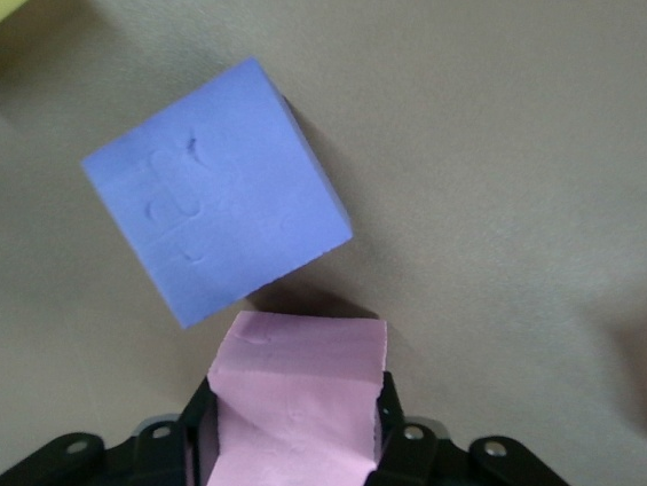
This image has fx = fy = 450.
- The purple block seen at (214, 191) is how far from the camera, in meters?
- Roughly 0.13 m
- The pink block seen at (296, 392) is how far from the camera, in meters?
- Roughly 0.14 m
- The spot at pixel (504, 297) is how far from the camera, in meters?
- Roughly 0.19 m
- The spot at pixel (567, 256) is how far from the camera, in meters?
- Roughly 0.19 m
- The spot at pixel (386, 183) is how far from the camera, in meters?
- Roughly 0.19 m
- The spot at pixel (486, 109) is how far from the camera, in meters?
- Roughly 0.18 m
